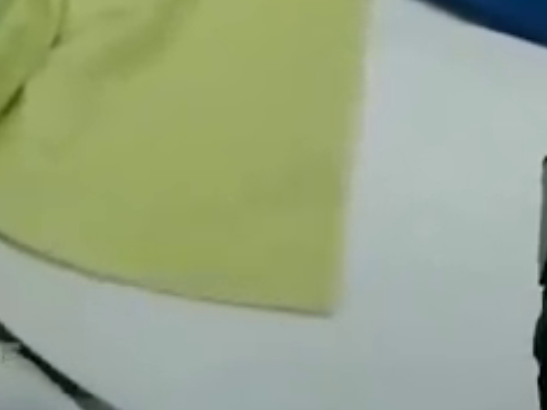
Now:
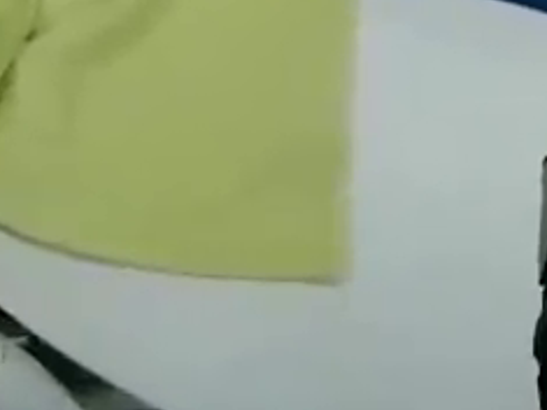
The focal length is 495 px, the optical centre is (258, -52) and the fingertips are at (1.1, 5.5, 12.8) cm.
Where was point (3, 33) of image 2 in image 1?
[22, 45]
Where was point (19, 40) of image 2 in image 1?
[41, 49]
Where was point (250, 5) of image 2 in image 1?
[263, 30]
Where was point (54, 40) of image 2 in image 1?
[73, 51]
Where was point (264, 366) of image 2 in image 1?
[253, 388]
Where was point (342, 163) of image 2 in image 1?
[343, 188]
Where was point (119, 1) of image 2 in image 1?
[138, 14]
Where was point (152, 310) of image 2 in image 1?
[146, 327]
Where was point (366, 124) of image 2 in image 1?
[371, 154]
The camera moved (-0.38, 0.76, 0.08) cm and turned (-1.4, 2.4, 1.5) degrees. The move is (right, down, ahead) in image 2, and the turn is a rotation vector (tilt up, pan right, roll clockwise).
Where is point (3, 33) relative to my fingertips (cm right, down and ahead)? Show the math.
Same point in image 1: (22, 45)
Lens distortion: too large to triangulate
Depth by eye ~ 28.4 cm
Right of the camera ~ -16.3 cm
Down from the camera ~ 5.5 cm
From the fingertips = (right, down, depth) - fingertips = (-16.3, 5.5, 28.4) - (1.1, 5.5, 12.8) = (-17.4, 0.0, 15.6) cm
Between the fingers? no
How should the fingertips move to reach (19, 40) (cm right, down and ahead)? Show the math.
Same point in image 1: (41, 49)
Lens distortion: too large to triangulate
Depth by eye ~ 29.1 cm
Right of the camera ~ -15.5 cm
Down from the camera ~ 6.0 cm
From the fingertips = (right, down, depth) - fingertips = (-15.5, 6.0, 29.1) - (1.1, 5.5, 12.8) = (-16.6, 0.5, 16.3) cm
Between the fingers? no
